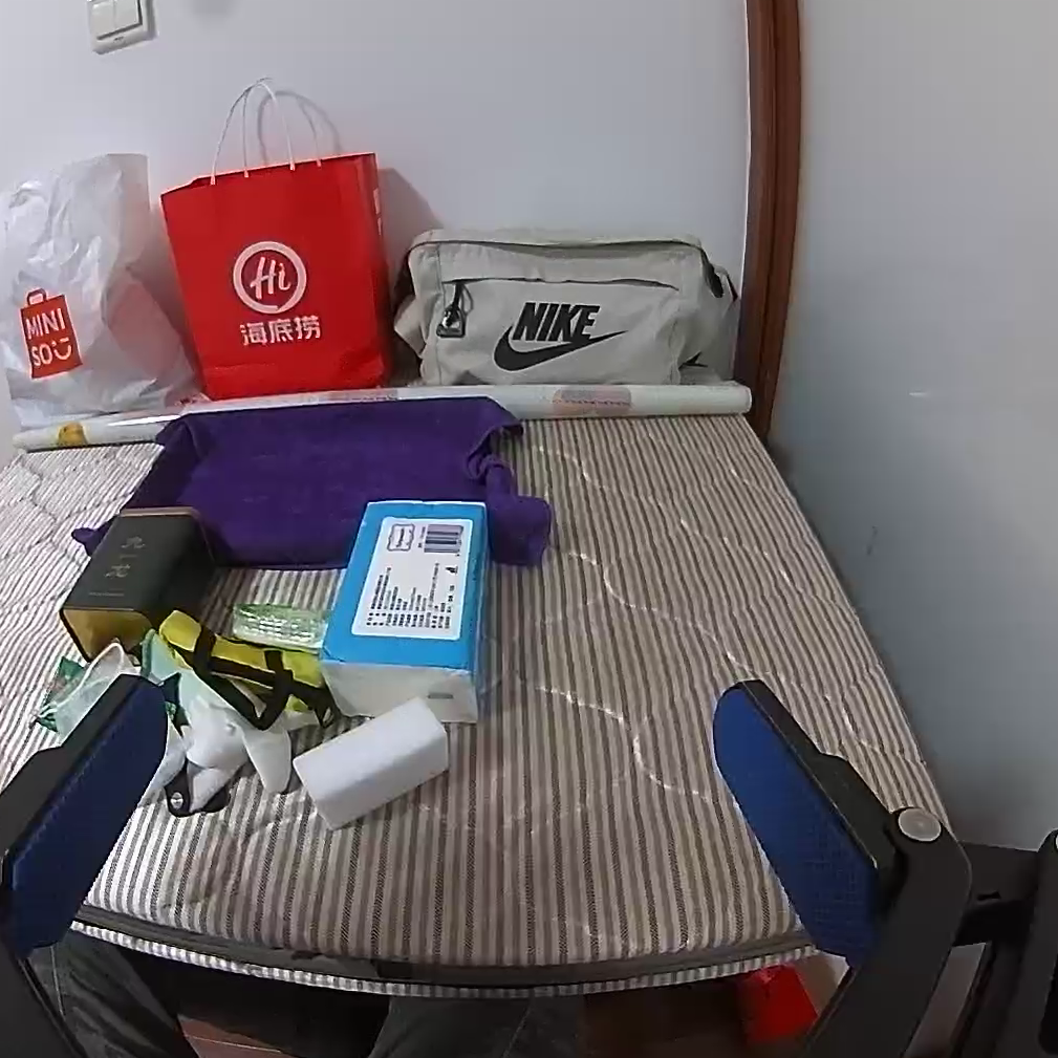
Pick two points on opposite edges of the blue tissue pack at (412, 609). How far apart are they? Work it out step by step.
True size ≈ 9.2 cm
Edges: (334, 607), (482, 612)
Apparent size = √((482 − 334)² + (612 − 607)²) = 148 px
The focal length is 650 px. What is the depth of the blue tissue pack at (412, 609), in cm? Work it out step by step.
Depth = focal length × true size ÷ apparent size = 650 × 9.2 ÷ 148 = 40.4 cm
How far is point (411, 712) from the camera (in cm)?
33.6
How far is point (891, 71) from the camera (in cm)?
40.7
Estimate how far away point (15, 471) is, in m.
0.693
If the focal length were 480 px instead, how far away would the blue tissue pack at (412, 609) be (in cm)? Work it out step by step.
Depth = focal length × true size ÷ apparent size = 480 × 9.2 ÷ 148 = 29.8 cm
